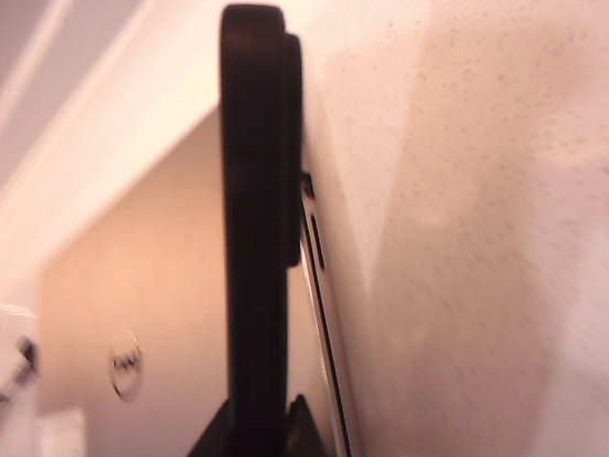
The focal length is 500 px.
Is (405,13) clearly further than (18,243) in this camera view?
No

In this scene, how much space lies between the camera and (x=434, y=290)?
0.18 meters

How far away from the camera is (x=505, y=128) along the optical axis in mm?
169

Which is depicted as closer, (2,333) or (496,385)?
(496,385)

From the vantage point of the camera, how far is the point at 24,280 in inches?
21.19

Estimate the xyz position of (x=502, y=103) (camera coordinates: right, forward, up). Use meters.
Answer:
(0.068, 0.171, 0.043)

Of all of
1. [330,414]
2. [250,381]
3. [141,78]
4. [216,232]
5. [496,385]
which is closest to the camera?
[250,381]

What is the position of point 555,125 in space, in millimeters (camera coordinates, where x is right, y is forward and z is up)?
(79, 157, 32)

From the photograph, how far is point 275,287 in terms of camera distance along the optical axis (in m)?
0.08

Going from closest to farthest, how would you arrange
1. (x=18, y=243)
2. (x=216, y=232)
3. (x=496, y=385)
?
(x=496, y=385), (x=216, y=232), (x=18, y=243)

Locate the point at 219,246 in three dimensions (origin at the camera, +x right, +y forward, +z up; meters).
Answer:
(-0.042, 0.250, -0.009)

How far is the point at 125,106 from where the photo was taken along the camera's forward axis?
40.5 cm

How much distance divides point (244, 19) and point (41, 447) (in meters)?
0.41

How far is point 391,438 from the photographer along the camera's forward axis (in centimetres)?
18.7

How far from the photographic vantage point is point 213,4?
322 mm

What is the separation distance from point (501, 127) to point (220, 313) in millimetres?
150

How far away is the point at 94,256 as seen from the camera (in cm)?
36.0

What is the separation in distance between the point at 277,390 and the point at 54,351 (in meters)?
0.36

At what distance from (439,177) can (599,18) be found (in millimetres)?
70

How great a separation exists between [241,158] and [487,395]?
0.417 feet

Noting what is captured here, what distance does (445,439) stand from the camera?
17.1cm

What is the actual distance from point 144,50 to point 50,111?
184mm
